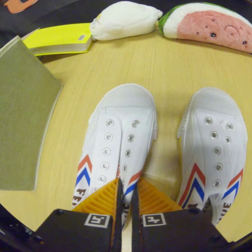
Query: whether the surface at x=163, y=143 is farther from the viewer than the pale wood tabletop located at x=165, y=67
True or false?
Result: False.
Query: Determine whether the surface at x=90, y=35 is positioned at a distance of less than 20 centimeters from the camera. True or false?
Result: False.
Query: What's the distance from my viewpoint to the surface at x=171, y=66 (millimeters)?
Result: About 213 millimeters.
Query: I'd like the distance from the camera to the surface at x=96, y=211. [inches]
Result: Estimated at 3.1 inches.
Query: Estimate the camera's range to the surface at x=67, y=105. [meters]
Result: Roughly 0.225 meters.
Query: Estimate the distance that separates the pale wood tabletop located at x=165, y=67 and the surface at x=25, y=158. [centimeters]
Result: Close to 31.1 centimeters.
